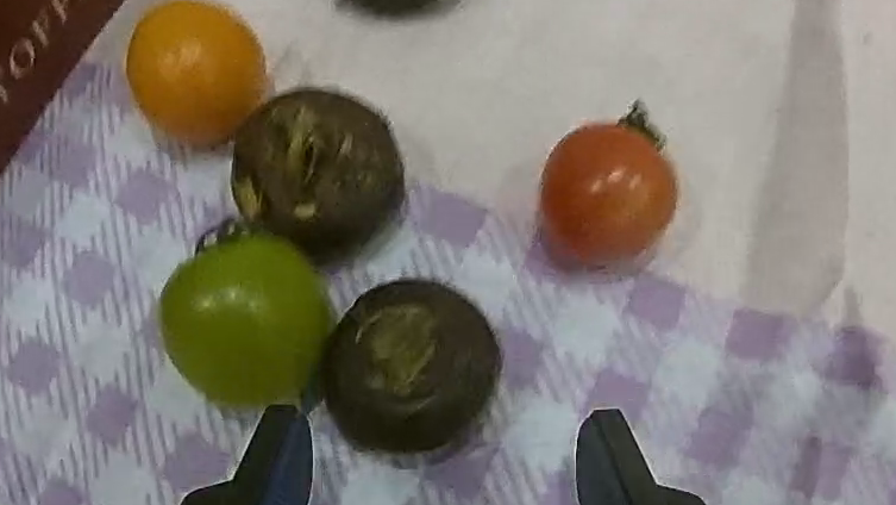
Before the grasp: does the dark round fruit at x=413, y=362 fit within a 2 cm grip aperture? no
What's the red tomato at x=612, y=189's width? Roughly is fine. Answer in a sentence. From the image, the width of the red tomato at x=612, y=189 is estimated at 3 cm.
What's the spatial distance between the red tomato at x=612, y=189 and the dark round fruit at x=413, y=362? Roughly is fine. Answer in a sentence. A straight line from the red tomato at x=612, y=189 to the dark round fruit at x=413, y=362 would be 6 cm long.
